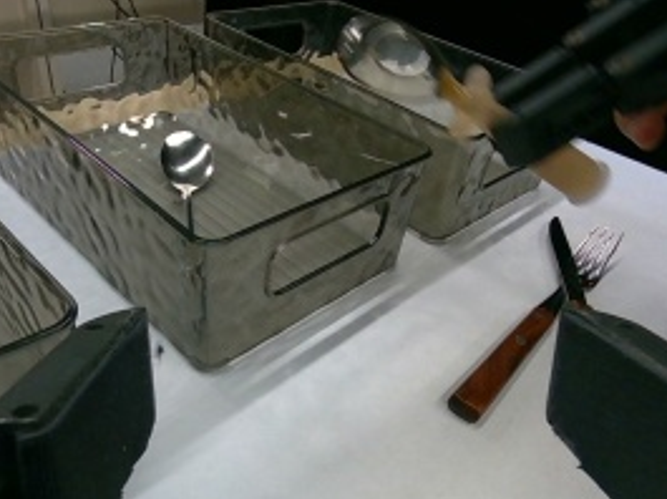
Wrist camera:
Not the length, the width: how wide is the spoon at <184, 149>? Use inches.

1.3 in

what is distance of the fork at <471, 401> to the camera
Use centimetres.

25.1 cm

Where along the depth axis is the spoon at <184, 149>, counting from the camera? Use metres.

0.363 m

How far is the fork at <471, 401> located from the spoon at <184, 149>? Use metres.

0.243 m

